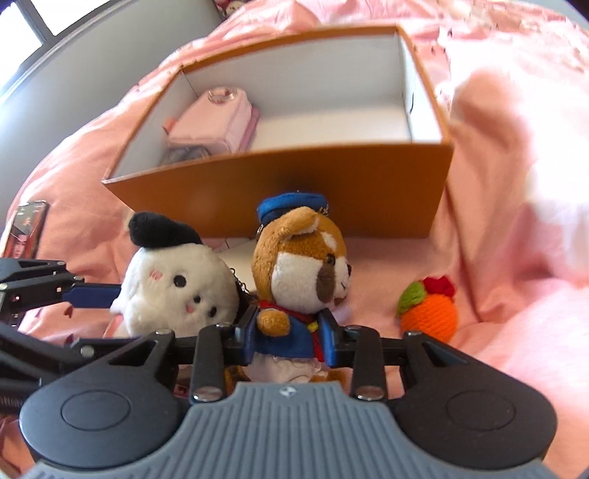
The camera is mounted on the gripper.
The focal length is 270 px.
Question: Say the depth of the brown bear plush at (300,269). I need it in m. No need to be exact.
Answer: 0.12

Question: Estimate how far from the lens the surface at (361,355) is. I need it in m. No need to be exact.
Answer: 0.08

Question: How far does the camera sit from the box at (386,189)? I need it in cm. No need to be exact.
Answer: 18

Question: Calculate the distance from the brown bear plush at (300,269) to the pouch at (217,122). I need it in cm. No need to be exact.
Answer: 25

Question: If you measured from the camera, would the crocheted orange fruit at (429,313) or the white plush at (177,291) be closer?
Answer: white plush

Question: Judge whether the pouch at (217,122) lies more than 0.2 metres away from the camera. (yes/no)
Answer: yes

